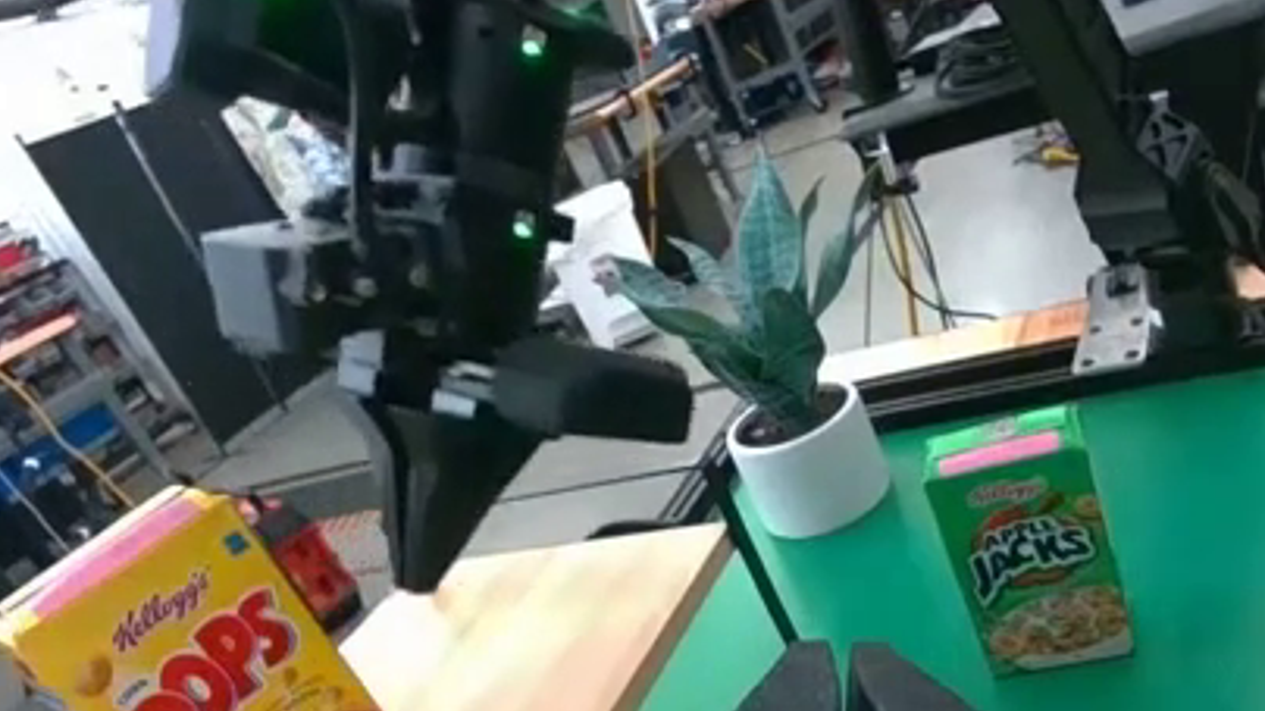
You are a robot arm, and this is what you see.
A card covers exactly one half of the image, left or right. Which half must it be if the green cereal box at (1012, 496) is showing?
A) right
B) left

B)

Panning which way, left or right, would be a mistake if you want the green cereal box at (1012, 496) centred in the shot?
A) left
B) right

A)

